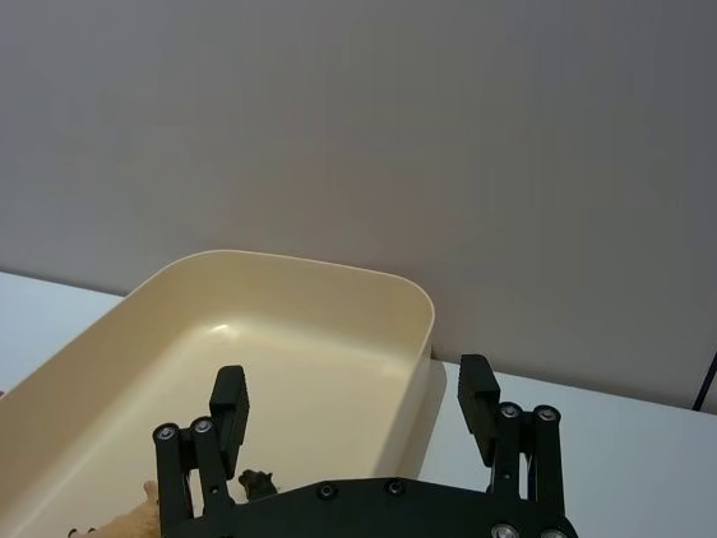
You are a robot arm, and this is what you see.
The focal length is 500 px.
camera to the spot at 362,175 distance pls ~350mm.
Range to the spot at 144,167? ~424mm.
What's the spatial distance between the spot at 28,390 and the spot at 144,167? ~198mm.
Estimate the camera's range to the spot at 126,327. ~399mm.
Depth estimate for the spot at 103,5, please. ~342mm.
What's the camera depth reading for the spot at 570,441? ~349mm.
Give me the range from the camera to the spot at 285,94. ~334mm.
